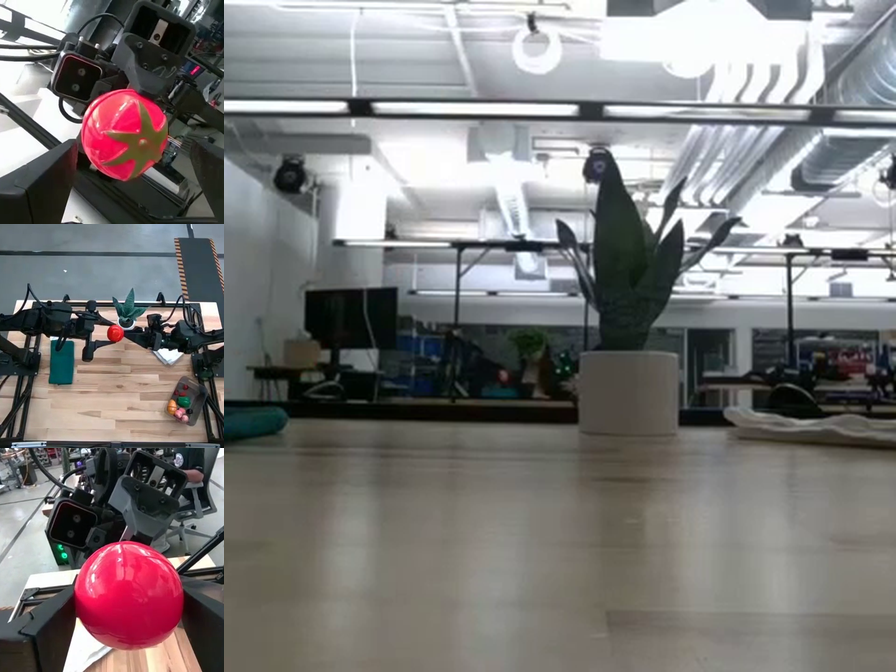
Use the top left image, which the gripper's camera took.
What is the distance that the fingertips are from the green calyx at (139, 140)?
My estimate: 6 mm.
